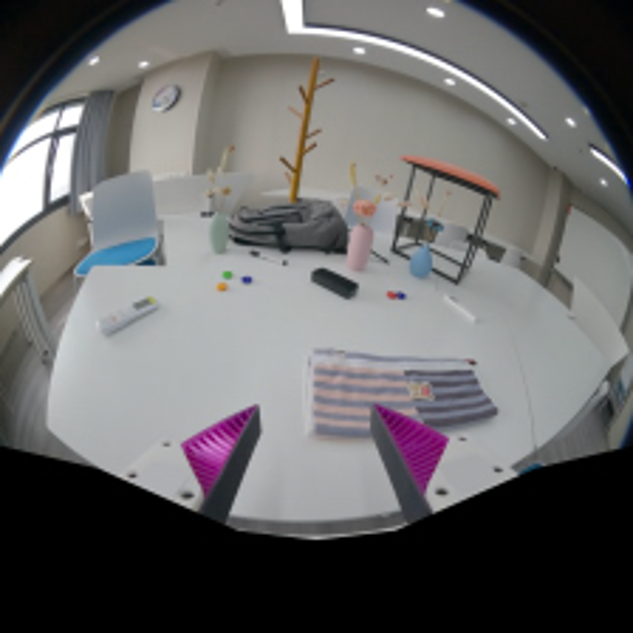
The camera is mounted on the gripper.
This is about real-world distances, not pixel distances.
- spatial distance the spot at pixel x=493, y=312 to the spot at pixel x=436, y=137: 2717 millimetres
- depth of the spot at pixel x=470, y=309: 734 millimetres
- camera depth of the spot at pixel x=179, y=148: 1844 millimetres
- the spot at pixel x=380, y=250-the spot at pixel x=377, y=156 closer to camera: The spot at pixel x=380, y=250
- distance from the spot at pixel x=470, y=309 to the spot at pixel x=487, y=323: 84 millimetres
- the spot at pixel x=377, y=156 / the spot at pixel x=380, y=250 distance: 2090 millimetres
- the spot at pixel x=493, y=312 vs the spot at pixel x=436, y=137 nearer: The spot at pixel x=493, y=312
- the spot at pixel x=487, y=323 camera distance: 673 millimetres
